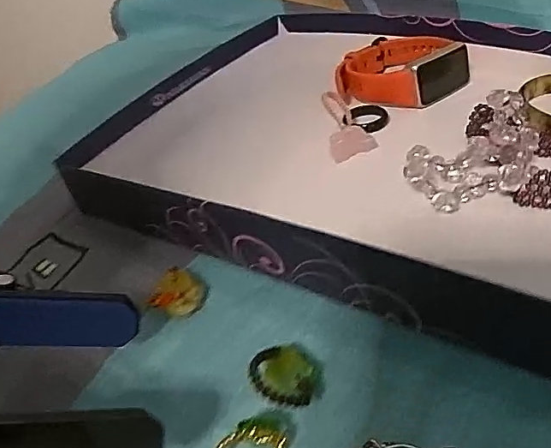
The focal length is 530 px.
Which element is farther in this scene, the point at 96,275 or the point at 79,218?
the point at 79,218

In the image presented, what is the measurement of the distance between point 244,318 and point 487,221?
92mm

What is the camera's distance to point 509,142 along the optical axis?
7.53 inches

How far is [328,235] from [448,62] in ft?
0.49

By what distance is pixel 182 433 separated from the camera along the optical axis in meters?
0.15

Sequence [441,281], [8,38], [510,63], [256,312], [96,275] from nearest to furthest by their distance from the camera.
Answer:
[441,281] → [256,312] → [96,275] → [510,63] → [8,38]

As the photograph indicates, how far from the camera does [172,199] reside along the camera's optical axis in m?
0.19

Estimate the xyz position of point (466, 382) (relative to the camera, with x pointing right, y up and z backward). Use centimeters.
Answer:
(5.2, -4.3, -13.1)

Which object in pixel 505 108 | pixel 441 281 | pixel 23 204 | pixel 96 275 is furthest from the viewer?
pixel 23 204

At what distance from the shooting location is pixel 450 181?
7.87 inches

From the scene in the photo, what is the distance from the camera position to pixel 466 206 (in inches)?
7.34

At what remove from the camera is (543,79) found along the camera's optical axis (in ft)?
0.78

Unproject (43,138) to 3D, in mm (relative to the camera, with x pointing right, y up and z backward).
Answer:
(-188, 76, -392)

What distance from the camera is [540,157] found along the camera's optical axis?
18.1 centimetres

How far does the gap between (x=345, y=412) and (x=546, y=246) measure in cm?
8.9

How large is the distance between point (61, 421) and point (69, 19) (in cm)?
77.7

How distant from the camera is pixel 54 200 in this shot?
0.29 meters

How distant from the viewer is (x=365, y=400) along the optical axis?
13.7 centimetres

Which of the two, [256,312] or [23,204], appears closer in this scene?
[256,312]

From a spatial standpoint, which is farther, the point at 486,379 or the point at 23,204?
the point at 23,204

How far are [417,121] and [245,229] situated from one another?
0.12m

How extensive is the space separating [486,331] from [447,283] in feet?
0.06

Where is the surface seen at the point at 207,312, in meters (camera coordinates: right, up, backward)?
(-0.024, -0.030, -0.183)
